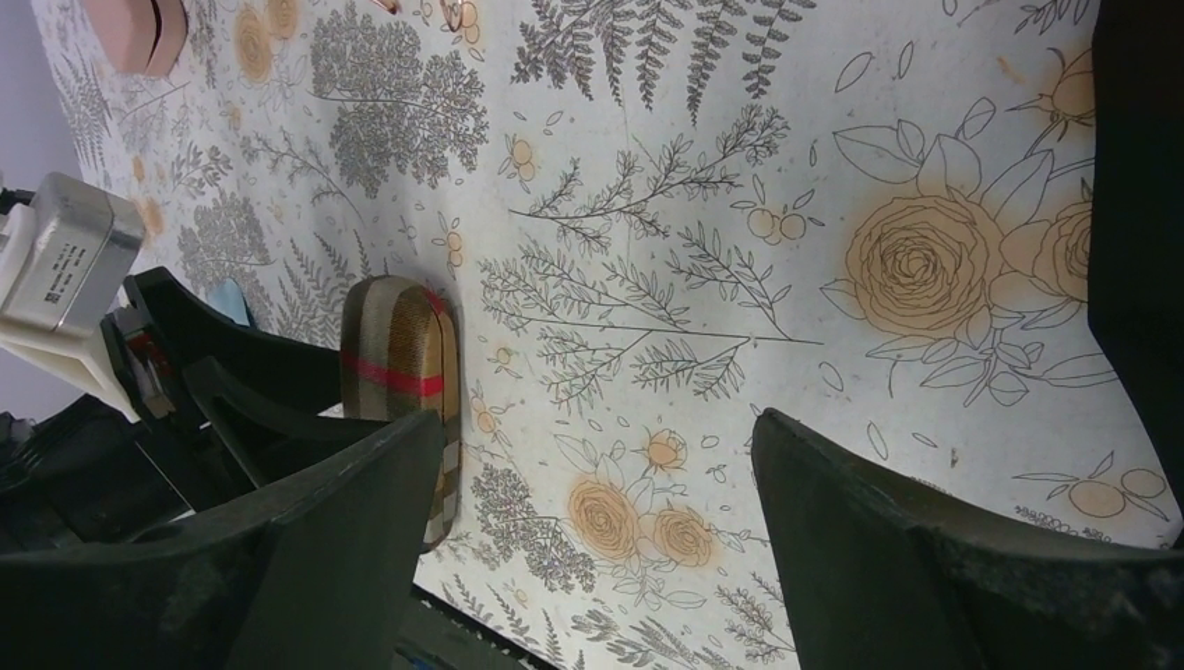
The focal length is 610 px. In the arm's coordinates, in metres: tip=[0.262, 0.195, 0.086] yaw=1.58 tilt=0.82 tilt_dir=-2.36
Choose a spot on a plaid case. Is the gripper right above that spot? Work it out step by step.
Plaid case: pixel (401, 359)
Spot straight below the gripper: (736, 334)
Error right in the picture ≈ -0.152 m
Error up in the picture ≈ -0.033 m
Picture right, in the arm's axes = (cos(yaw), sin(yaw)) = (cos(1.58), sin(1.58)) = (-0.009, 1.000)
Picture up, in the arm's axes = (-sin(yaw), cos(yaw)) = (-1.000, -0.009)
Move = error right × picture right + error up × picture up = -0.152 × (-0.009, 1.000) + (-0.033) × (-1.000, -0.009) = (0.034, -0.152) m
Target = tip + move = (0.262, 0.195) + (0.034, -0.152) = (0.296, 0.043) m
Distance to move = √(0.034² + (-0.152)²) = 0.156 m
Lined up (within 0.02 m)? 0.156 ≥ 0.02, so no
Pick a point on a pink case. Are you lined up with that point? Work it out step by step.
Pink case: pixel (141, 55)
Spot straight below the gripper: (736, 334)
Error right in the picture ≈ -0.401 m
Error up in the picture ≈ 0.120 m
Picture right, in the arm's axes = (cos(yaw), sin(yaw)) = (cos(1.58), sin(1.58)) = (-0.009, 1.000)
Picture up, in the arm's axes = (-sin(yaw), cos(yaw)) = (-1.000, -0.009)
Move = error right × picture right + error up × picture up = -0.401 × (-0.009, 1.000) + 0.120 × (-1.000, -0.009) = (-0.116, -0.402) m
Target = tip + move = (0.262, 0.195) + (-0.116, -0.402) = (0.146, -0.207) m
Distance to move = √((-0.116)² + (-0.402)²) = 0.418 m
Lined up (within 0.02 m)? 0.418 ≥ 0.02, so no
